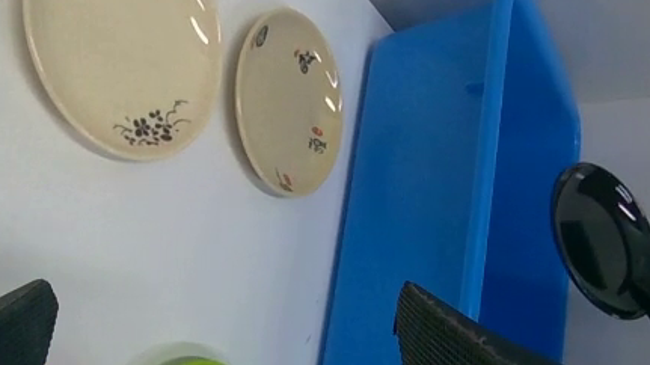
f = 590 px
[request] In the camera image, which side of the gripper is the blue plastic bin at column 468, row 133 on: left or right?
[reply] Right.
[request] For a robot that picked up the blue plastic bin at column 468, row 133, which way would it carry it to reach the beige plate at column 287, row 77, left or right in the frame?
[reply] Left.
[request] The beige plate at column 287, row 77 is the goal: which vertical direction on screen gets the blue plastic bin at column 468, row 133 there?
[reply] Up.
